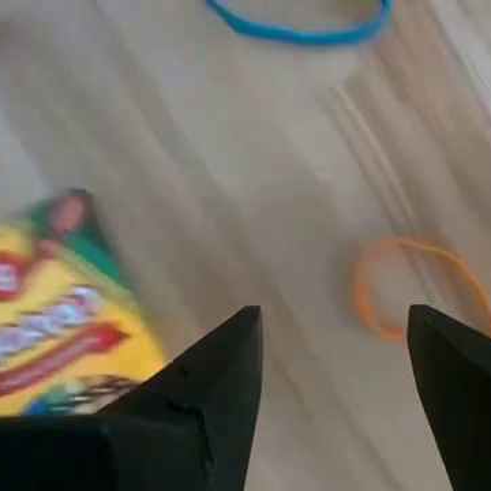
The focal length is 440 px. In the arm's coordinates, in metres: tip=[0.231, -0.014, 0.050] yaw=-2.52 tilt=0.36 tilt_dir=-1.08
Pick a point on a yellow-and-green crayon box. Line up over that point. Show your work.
Yellow-and-green crayon box: pixel (40, 338)
Going straight down, the gripper lands at: (318, 287)
Offset right in the picture ≈ -0.103 m
Offset up in the picture ≈ -0.016 m
Picture right, in the arm's axes = (cos(yaw), sin(yaw)) = (cos(-2.52), sin(-2.52)) = (-0.813, -0.582)
Picture up, in the arm's axes = (-sin(yaw), cos(yaw)) = (0.582, -0.813)
Move = offset right × picture right + offset up × picture up = -0.103 × (-0.813, -0.582) + (-0.016) × (0.582, -0.813) = (0.074, 0.073) m
Target = tip + move = (0.231, -0.014) + (0.074, 0.073) = (0.305, 0.059) m
Length of the move = √(0.074² + 0.073²) = 0.104 m
Lined up before moving (within 0.02 m)? 0.104 ≥ 0.02, so no
